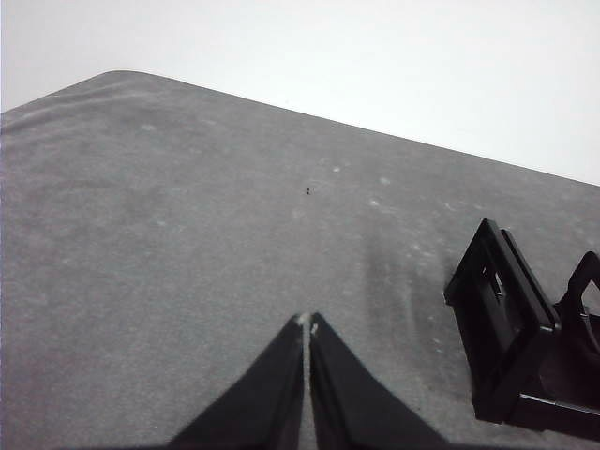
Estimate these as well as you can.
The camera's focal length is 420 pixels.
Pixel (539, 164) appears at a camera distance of 70.0 centimetres.
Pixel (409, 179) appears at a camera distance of 56.7 centimetres.
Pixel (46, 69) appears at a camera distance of 71.4 centimetres.
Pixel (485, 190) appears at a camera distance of 58.9 centimetres.
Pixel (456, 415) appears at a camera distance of 26.1 centimetres.
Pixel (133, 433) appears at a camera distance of 21.0 centimetres.
